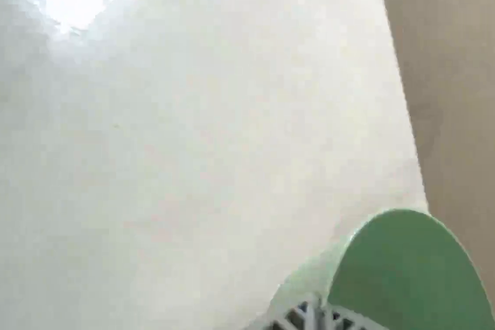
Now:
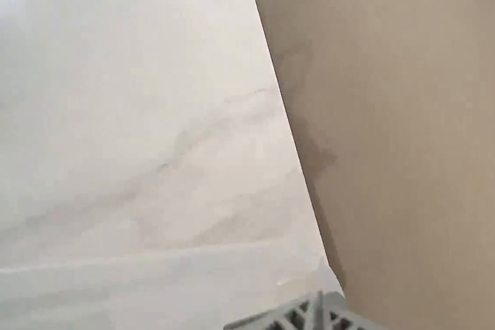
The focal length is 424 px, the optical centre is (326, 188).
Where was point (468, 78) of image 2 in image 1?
out of view
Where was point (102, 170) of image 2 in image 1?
[275, 268]
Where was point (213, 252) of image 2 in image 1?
out of view
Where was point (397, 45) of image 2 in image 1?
out of view
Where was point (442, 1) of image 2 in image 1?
out of view
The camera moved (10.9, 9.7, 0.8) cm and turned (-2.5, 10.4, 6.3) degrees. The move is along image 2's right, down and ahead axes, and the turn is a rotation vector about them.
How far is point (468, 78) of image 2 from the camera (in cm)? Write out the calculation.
In image 1: out of view, so can't triangulate
Estimated depth ≈ 87.6 cm
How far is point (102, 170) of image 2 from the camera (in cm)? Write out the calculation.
In image 1: (275, 268)
Lens distortion: too large to triangulate
Estimated depth ≈ 43.8 cm
